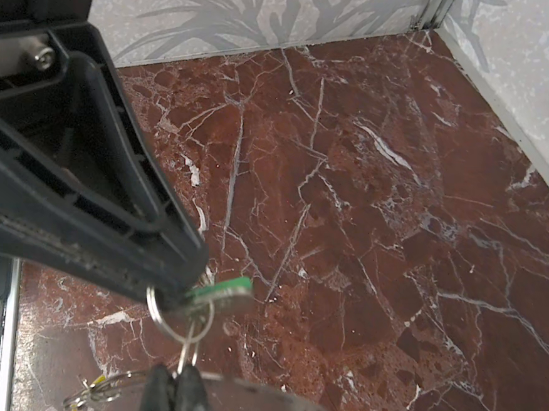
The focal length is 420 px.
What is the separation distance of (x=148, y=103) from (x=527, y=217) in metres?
0.535

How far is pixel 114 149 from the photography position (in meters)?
0.109

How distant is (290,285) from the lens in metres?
0.545

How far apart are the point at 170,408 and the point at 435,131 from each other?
68.1 centimetres

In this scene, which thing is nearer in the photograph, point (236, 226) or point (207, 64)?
point (236, 226)

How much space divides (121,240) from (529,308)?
0.597 m

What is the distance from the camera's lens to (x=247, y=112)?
658 mm

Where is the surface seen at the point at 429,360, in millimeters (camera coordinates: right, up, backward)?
(156, -150, -540)

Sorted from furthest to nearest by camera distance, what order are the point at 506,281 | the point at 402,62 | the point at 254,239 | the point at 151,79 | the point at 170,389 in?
the point at 402,62 > the point at 151,79 > the point at 506,281 > the point at 254,239 > the point at 170,389

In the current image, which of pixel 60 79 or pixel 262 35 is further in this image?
pixel 262 35

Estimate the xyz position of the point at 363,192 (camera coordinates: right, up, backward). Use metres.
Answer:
(0.112, 0.021, -0.626)

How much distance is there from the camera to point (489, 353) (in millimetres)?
557

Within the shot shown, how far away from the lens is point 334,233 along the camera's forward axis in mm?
588

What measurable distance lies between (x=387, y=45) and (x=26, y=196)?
782 mm

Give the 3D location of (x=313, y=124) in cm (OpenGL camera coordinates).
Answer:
(5.3, 11.7, -66.8)

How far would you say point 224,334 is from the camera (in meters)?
0.504

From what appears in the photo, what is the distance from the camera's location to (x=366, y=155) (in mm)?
656

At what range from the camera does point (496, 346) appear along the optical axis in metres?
0.562

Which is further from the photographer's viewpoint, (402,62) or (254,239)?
(402,62)

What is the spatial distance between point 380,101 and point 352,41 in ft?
0.434

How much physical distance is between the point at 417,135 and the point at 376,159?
0.081m

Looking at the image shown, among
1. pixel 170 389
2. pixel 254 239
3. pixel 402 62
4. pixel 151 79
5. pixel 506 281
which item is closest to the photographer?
pixel 170 389

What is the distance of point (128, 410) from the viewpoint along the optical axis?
1.477ft
